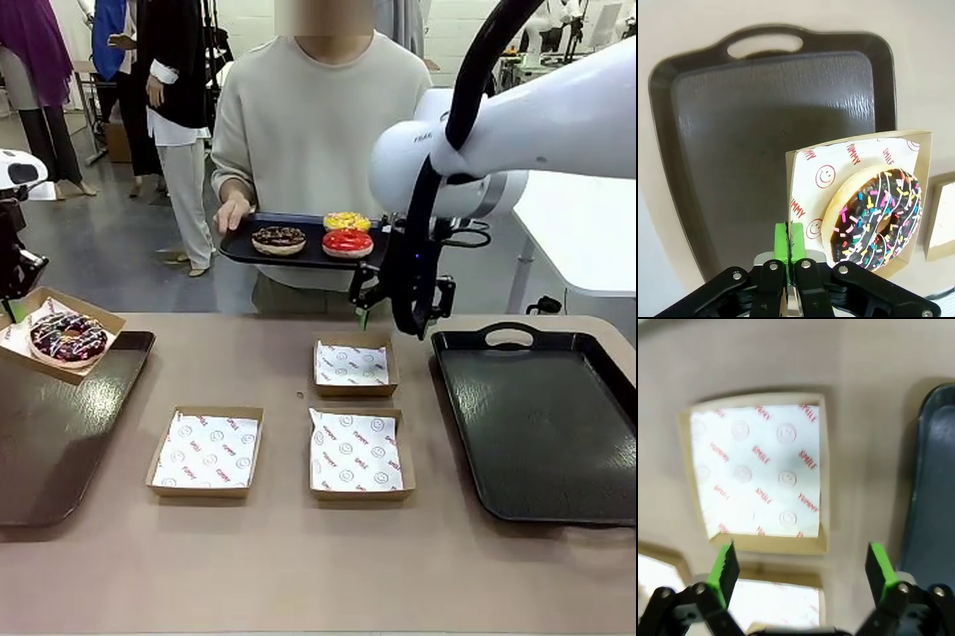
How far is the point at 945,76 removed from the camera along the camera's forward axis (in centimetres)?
27.7

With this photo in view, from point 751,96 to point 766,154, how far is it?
7.3 cm

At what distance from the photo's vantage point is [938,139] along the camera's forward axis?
11.92 inches

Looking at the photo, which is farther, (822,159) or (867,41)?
(867,41)

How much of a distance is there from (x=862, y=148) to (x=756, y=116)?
0.523ft

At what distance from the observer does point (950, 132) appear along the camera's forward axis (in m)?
0.301

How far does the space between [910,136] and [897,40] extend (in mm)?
165

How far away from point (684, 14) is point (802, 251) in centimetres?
29.5

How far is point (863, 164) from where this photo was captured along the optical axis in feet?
0.529

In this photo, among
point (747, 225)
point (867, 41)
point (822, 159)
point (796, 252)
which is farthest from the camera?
point (747, 225)

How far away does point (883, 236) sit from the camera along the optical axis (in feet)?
0.556

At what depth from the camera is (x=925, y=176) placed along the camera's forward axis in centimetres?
18.7

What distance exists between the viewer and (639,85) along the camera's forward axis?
25.7 cm

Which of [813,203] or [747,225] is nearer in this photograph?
[813,203]

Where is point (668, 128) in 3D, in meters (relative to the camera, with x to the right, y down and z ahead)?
(-0.159, -0.039, 0.267)

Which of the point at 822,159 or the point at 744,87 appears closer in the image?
the point at 822,159

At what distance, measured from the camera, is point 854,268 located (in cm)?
9.5

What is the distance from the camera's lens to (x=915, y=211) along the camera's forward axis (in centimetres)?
17.3

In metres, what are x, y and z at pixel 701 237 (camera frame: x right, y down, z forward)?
(-0.139, 0.115, 0.319)

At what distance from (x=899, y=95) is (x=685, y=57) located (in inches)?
10.50

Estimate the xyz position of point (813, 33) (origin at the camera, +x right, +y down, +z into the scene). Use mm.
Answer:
(19, -134, 232)

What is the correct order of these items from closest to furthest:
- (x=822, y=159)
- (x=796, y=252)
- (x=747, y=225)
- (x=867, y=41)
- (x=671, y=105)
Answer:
(x=796, y=252) → (x=822, y=159) → (x=867, y=41) → (x=671, y=105) → (x=747, y=225)
